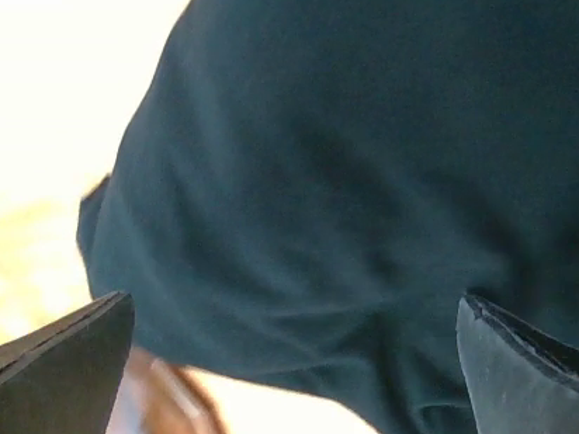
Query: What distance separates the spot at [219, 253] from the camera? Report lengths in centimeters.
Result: 15.6
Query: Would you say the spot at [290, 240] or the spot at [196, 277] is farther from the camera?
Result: spot at [196, 277]
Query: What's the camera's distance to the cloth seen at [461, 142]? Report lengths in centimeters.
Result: 11.9
